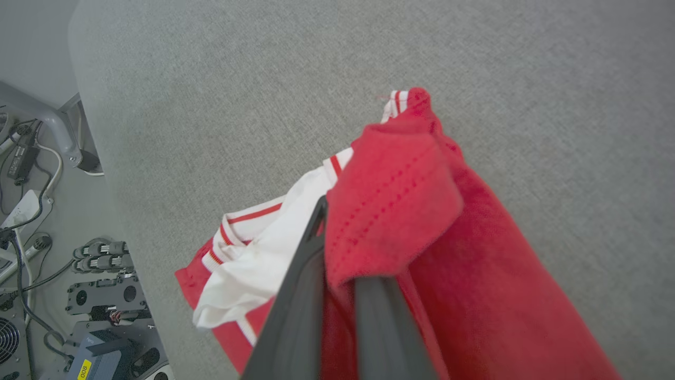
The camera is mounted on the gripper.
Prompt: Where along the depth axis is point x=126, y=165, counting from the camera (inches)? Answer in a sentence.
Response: The range from the camera to point x=126, y=165 is 8.9 in.

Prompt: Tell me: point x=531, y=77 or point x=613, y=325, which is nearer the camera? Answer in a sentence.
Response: Between point x=531, y=77 and point x=613, y=325, the lens is nearest to point x=613, y=325.

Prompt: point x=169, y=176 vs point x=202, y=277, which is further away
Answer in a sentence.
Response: Of point x=169, y=176 and point x=202, y=277, the more remote from the camera is point x=169, y=176.

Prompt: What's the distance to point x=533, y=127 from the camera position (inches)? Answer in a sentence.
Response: From the viewpoint of this photo, point x=533, y=127 is 5.8 in away.

